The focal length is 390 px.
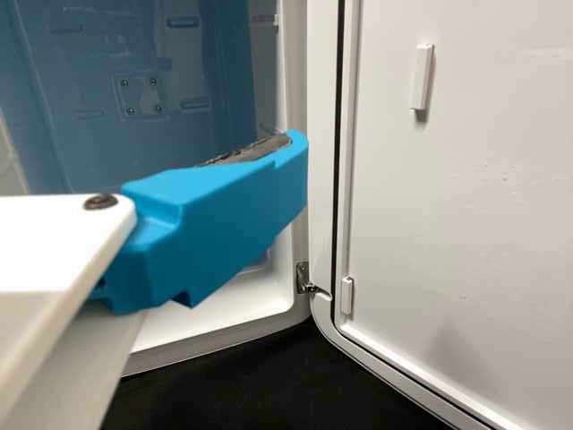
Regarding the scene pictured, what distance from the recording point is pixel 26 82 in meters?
0.379

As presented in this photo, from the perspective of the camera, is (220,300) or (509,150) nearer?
(509,150)

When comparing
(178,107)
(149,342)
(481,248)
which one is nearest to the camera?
(481,248)

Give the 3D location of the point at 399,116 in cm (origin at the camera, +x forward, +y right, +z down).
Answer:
(23.9, 7.1, -6.0)

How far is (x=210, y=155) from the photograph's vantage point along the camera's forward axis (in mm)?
476

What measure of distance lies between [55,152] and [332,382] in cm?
36.1

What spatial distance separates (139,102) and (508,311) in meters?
0.389

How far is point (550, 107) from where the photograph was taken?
18.2 cm

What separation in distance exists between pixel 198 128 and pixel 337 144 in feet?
0.758

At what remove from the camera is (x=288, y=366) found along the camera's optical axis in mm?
342

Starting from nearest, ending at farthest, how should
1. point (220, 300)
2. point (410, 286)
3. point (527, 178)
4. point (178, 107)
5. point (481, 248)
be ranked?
point (527, 178)
point (481, 248)
point (410, 286)
point (220, 300)
point (178, 107)

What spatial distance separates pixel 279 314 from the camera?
366 mm

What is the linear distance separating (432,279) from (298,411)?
0.148 metres

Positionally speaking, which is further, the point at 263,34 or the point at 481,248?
the point at 263,34

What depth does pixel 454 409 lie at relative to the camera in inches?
10.79

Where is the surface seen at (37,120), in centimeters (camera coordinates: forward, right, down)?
(39.6, -24.7, -9.6)

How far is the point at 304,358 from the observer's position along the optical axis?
349 millimetres

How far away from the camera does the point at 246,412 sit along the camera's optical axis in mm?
307

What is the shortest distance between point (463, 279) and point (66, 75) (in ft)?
1.310

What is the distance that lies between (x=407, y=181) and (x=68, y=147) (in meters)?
0.356

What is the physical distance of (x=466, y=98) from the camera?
8.17 inches

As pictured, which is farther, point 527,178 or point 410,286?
point 410,286

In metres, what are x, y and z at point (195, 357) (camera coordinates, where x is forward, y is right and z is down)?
(0.355, -0.079, 0.129)
